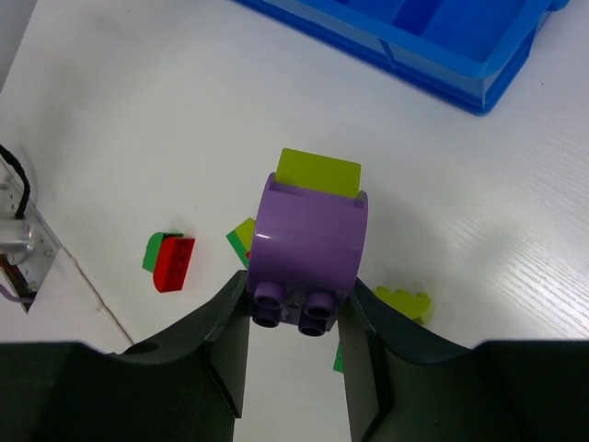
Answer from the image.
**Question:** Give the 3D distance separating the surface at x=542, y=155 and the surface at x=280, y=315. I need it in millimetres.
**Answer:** 249mm

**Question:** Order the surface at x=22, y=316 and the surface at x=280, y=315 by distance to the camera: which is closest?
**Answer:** The surface at x=280, y=315

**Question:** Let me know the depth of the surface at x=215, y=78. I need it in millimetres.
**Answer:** 413mm

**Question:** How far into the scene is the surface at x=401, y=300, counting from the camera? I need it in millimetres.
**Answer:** 278mm

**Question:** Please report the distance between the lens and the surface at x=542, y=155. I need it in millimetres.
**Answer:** 266mm

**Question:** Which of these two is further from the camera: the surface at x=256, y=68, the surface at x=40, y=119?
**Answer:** The surface at x=40, y=119

